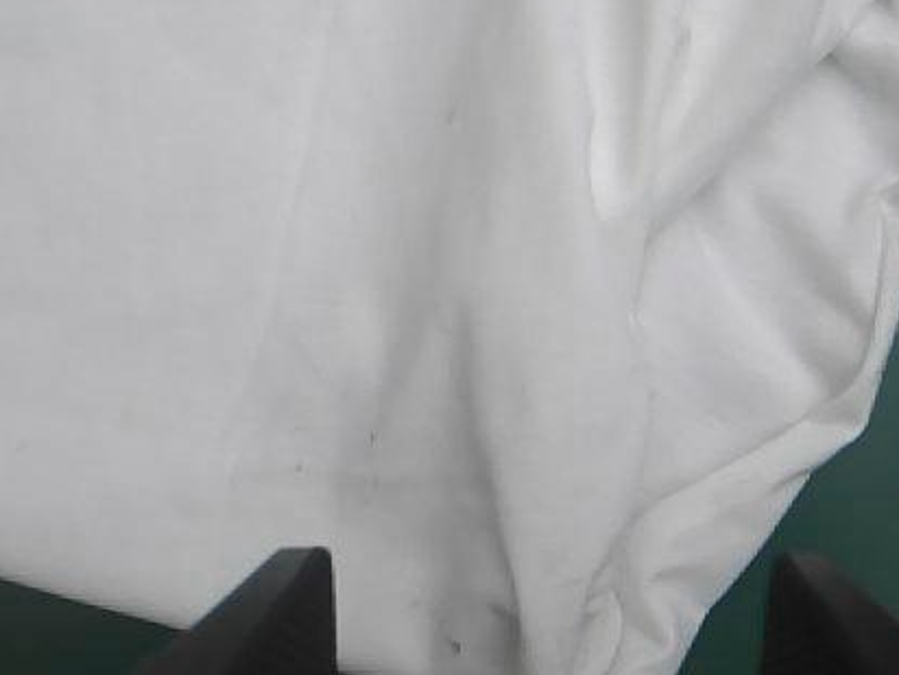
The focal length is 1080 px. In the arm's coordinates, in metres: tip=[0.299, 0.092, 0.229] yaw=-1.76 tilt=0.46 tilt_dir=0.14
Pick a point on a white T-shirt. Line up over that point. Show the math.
White T-shirt: pixel (444, 230)
Spot straight below the gripper: (620, 532)
Offset right in the image ≈ -0.046 m
Offset up in the image ≈ 0.070 m
Image right, in the arm's axes = (cos(yaw), sin(yaw)) = (cos(-1.76), sin(-1.76)) = (-0.188, -0.982)
Image up, in the arm's axes = (-sin(yaw), cos(yaw)) = (0.982, -0.188)
Move = offset right × image right + offset up × image up = -0.046 × (-0.188, -0.982) + 0.070 × (0.982, -0.188) = (0.077, 0.032) m
New position = tip + move = (0.299, 0.092) + (0.077, 0.032) = (0.376, 0.124) m
Length of the move = √(0.077² + 0.032²) = 0.083 m
Lined up to begin with (within 0.02 m)? 0.083 ≥ 0.02, so no
